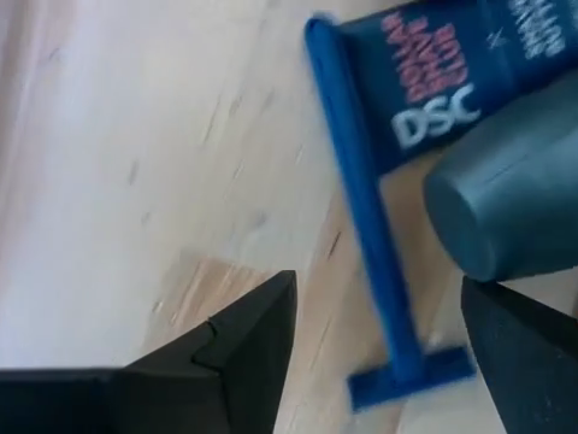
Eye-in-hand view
how far away is the dark blue tube at pixel (497, 54) from the camera in this shot
No need to be exact.
0.10 metres
Is moving up or moving down in the wrist cam view what aims the gripper at the dark blue tube at pixel (497, 54)?
up
Along the viewing direction, how far away is the blue razor at pixel (366, 229)? No need to be exact.
0.11 metres
What lateral correction lines the TCP up with the grey bottle at pixel (560, 181)? No need to be exact.
0.04 metres to the right
Tell me the distance from the camera to the grey bottle at pixel (560, 181). No need to be exact.
0.09 metres
How should I move, left or right, to get my gripper in line with the dark blue tube at pixel (497, 54)?
right
